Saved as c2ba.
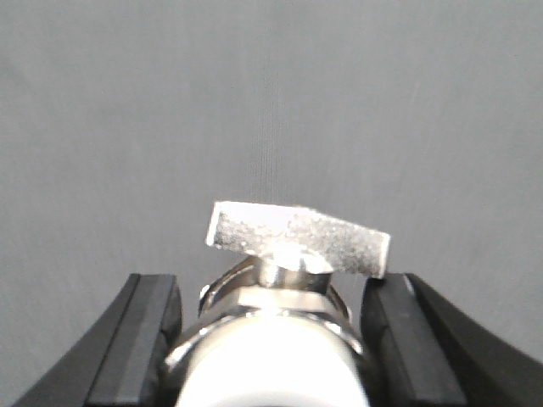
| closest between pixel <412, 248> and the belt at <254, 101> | pixel <412, 248> |
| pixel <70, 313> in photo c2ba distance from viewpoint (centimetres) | 31.8 |
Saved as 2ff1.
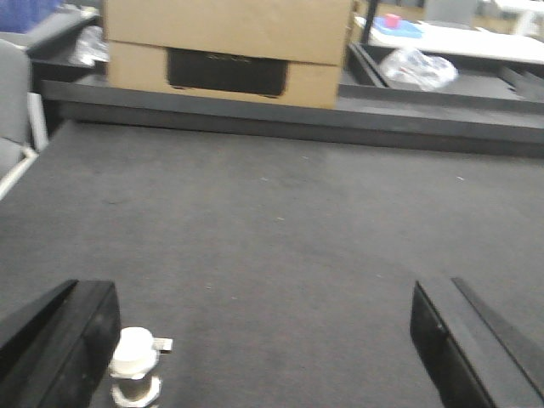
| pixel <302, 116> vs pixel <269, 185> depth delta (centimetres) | 12.4 |
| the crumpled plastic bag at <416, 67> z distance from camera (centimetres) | 153.1 |
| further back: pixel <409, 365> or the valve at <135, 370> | pixel <409, 365> |
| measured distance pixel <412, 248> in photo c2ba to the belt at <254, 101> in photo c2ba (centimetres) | 21.4 |
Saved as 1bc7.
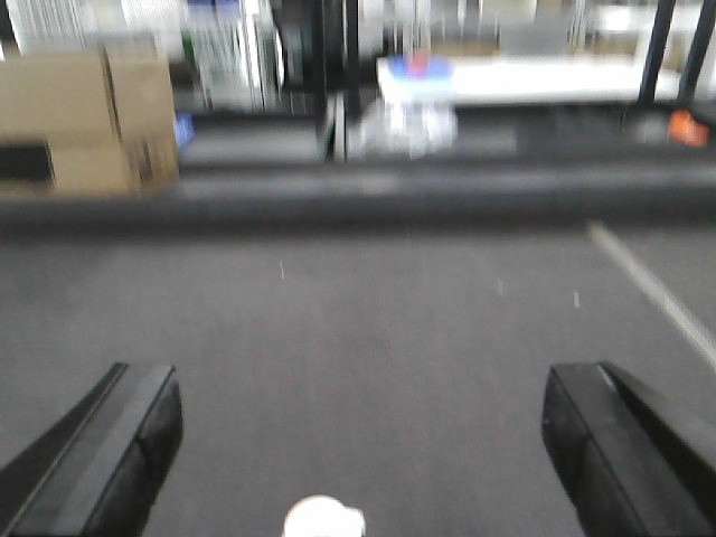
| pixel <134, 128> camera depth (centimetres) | 96.2 |
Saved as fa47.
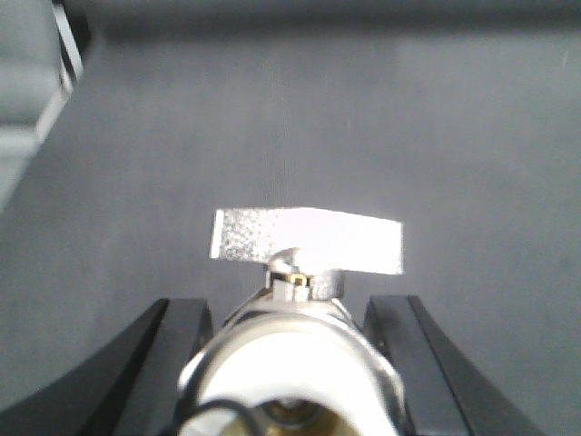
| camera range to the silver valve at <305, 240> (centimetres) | 12.7 |
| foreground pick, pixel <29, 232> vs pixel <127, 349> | pixel <127, 349> |
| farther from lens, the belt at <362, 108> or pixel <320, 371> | belt at <362, 108> |
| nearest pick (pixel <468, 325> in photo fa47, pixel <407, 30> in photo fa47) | pixel <468, 325> in photo fa47 |
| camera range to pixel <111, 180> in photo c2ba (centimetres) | 38.3 |
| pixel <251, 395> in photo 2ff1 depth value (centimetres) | 42.1 |
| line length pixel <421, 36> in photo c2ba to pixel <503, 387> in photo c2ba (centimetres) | 50.0 |
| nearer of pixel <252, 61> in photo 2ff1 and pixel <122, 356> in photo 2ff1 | pixel <122, 356> in photo 2ff1 |
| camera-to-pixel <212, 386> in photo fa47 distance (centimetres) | 8.5 |
